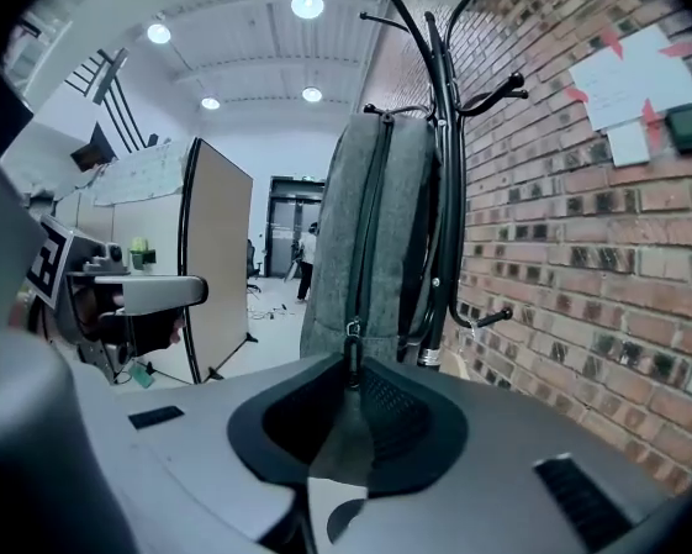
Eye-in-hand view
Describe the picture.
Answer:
A wrist or gripper camera looks at a grey backpack hanging on a black coat rack beside a brick wall, with a partition, a doorway and a person in the background.
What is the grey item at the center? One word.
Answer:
Backpack
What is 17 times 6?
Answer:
17 times 6 is 102.
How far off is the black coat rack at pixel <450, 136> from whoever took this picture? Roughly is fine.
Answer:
That's 0.2 metres.
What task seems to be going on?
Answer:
The gripper seems to be handling the zipper of a hanging grey backpack.
